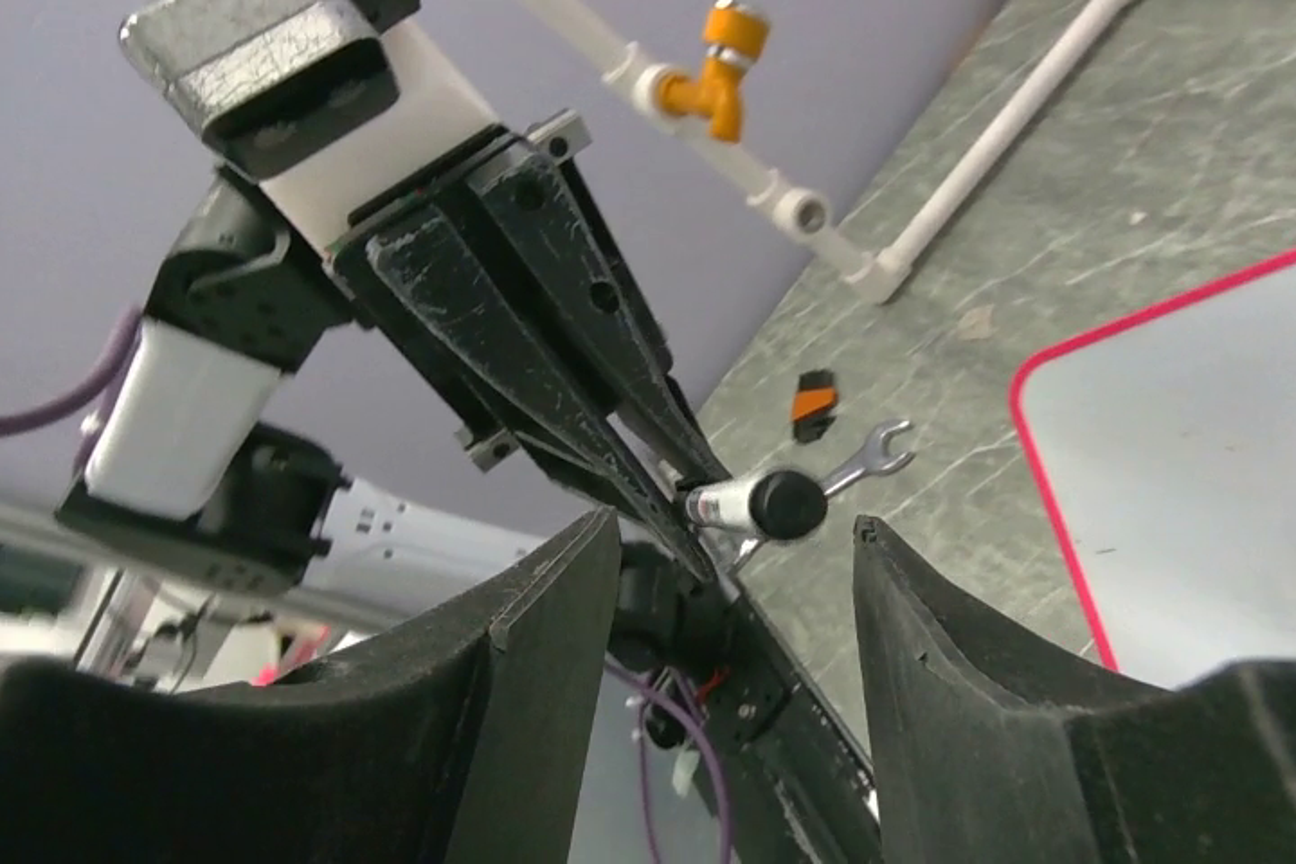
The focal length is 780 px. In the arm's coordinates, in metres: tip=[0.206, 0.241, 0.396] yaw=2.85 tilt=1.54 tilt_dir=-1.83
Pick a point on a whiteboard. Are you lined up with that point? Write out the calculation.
Whiteboard: pixel (1266, 431)
Spot straight below the gripper: (1281, 829)
Offset right in the picture ≈ 0.074 m
Offset up in the picture ≈ 0.123 m
Picture right, in the arm's axes = (cos(yaw), sin(yaw)) = (cos(2.85), sin(2.85)) = (-0.958, 0.287)
Picture up, in the arm's axes = (-sin(yaw), cos(yaw)) = (-0.287, -0.958)
Move = offset right × picture right + offset up × picture up = 0.074 × (-0.958, 0.287) + 0.123 × (-0.287, -0.958) = (-0.106, -0.097) m
New position = tip + move = (0.206, 0.241) + (-0.106, -0.097) = (0.100, 0.144) m
Length of the move = √((-0.106)² + (-0.097)²) = 0.144 m
Lined up (within 0.02 m)? 0.144 ≥ 0.02, so no
